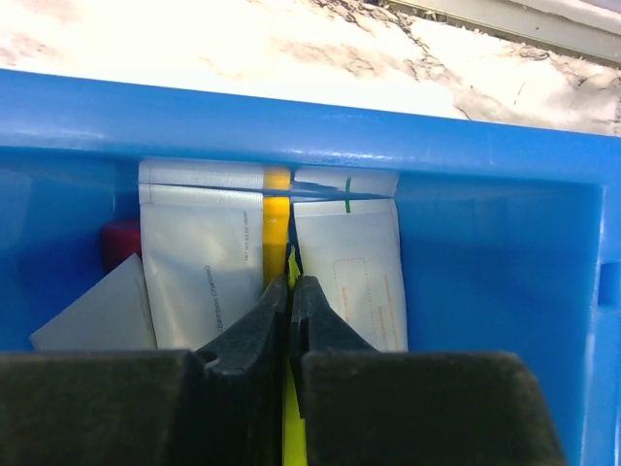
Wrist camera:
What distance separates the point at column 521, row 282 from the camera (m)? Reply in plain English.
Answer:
The range from the camera to the point at column 521, row 282 is 0.114 m.
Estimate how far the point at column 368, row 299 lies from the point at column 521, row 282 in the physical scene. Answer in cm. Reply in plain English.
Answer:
The straight-line distance between the point at column 521, row 282 and the point at column 368, row 299 is 6.6 cm.
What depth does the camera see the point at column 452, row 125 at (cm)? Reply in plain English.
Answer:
The z-distance from the camera to the point at column 452, row 125 is 7.8 cm.
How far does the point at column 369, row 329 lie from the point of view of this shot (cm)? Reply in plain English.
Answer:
The camera sees the point at column 369, row 329 at a depth of 16.2 cm.
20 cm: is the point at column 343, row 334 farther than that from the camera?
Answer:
no
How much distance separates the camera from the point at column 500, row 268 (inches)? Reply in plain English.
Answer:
The range from the camera to the point at column 500, row 268 is 4.8 in.
